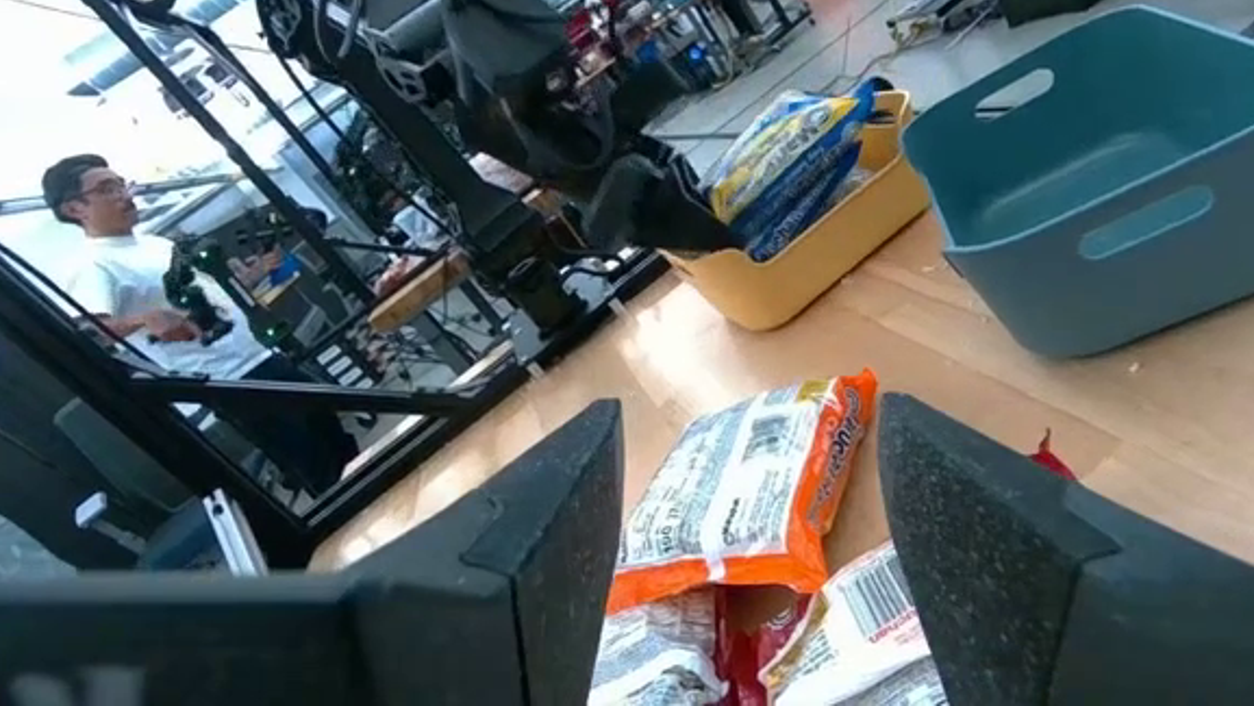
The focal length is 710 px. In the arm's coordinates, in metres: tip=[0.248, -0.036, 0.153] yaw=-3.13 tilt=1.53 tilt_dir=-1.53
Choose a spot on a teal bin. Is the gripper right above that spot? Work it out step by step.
Teal bin: at (1122, 192)
Going straight down, the gripper lands: below the picture
Offset right in the picture ≈ 0.125 m
Offset up in the picture ≈ 0.164 m
Picture right, in the arm's axes = (cos(yaw), sin(yaw)) = (cos(-3.13), sin(-3.13)) = (-1.000, -0.012)
Picture up, in the arm's axes = (-sin(yaw), cos(yaw)) = (0.012, -1.000)
Move = offset right * picture right + offset up * picture up = 0.125 * (-1.000, -0.012) + 0.164 * (0.012, -1.000) = (-0.123, -0.166) m
Target = tip + move = (0.248, -0.036) + (-0.123, -0.166) = (0.125, -0.202) m
Length of the move = sqrt((-0.123)^2 + (-0.166)^2) = 0.207 m
Lined up (within 0.02 m)? 0.207 >= 0.02, so no
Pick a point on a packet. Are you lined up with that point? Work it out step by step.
Packet: at (735, 511)
Going straight down, the gripper lands: below the picture
Offset right in the picture ≈ -0.067 m
Offset up in the picture ≈ 0.149 m
Picture right, in the arm's axes = (cos(yaw), sin(yaw)) = (cos(-3.13), sin(-3.13)) = (-1.000, -0.012)
Picture up, in the arm's axes = (-sin(yaw), cos(yaw)) = (0.012, -1.000)
Move = offset right * picture right + offset up * picture up = -0.067 * (-1.000, -0.012) + 0.149 * (0.012, -1.000) = (0.069, -0.148) m
Target = tip + move = (0.248, -0.036) + (0.069, -0.148) = (0.317, -0.184) m
Length of the move = sqrt(0.069^2 + (-0.148)^2) = 0.163 m
Lined up (within 0.02 m)? 0.163 >= 0.02, so no
